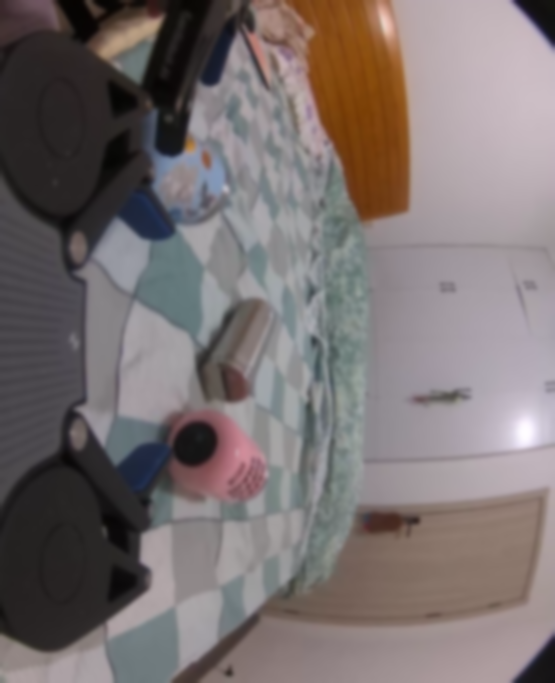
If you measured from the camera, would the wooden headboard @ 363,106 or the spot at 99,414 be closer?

spot at 99,414

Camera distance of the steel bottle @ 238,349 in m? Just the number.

0.37

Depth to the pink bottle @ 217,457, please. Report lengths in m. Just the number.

0.27

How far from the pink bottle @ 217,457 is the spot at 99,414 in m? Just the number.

0.11

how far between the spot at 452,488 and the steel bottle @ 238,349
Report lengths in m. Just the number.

2.04

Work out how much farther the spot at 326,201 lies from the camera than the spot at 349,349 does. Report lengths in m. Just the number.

0.20

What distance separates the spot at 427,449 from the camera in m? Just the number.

1.76

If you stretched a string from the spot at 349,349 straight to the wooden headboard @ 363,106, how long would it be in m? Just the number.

1.32

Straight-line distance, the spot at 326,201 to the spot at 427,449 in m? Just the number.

1.63

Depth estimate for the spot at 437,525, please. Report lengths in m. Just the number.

1.53

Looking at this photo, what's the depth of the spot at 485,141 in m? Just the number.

1.26

